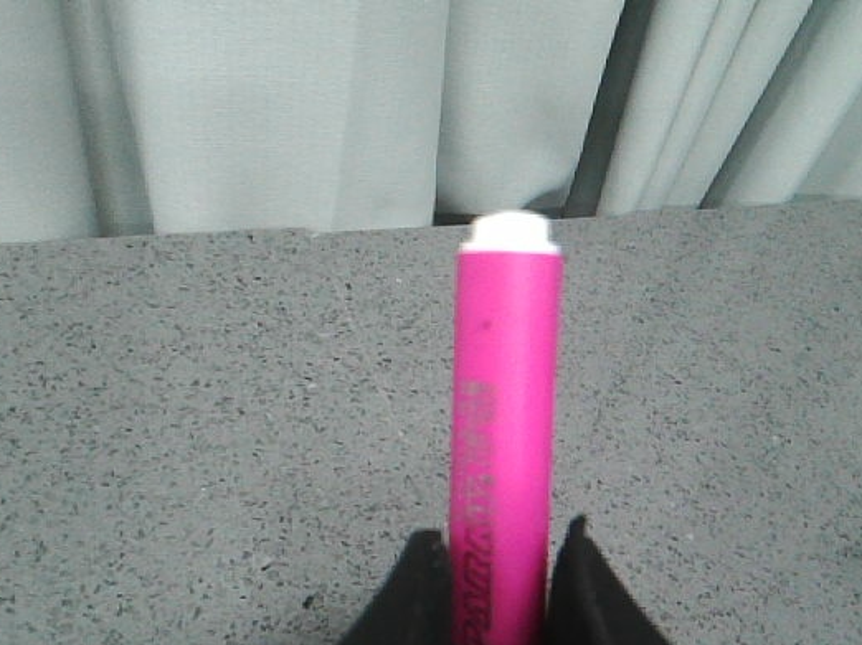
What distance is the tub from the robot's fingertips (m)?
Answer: No tub visible.
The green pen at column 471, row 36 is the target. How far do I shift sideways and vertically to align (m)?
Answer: Not in view.
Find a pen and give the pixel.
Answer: column 504, row 479
